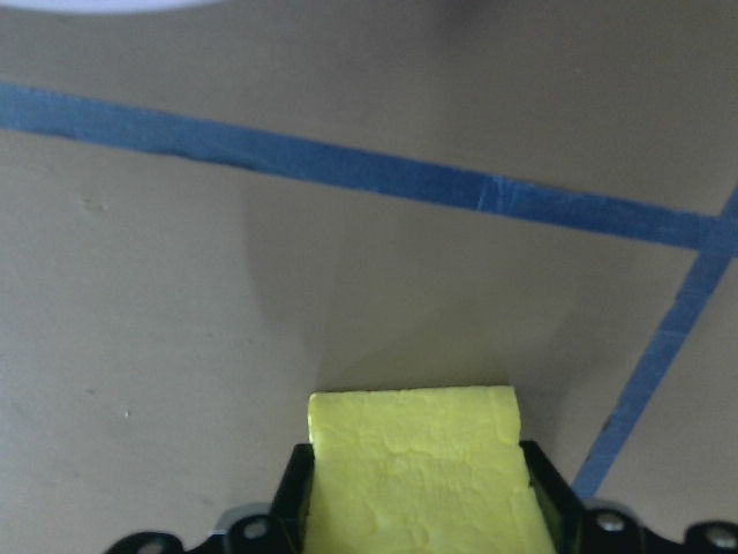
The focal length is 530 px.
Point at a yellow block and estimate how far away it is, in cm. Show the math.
Location: (421, 472)
Opposite edges: (315, 470), (526, 470)
Apparent span = 526 - 315 = 211 px
Physical span: about 4.8 cm
Distance from the camera = focal length * physical span / apparent span = 530 * 4.8 / 211 = 12.1 cm
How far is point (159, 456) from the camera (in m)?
0.17
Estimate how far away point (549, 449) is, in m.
0.17
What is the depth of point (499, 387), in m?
0.15
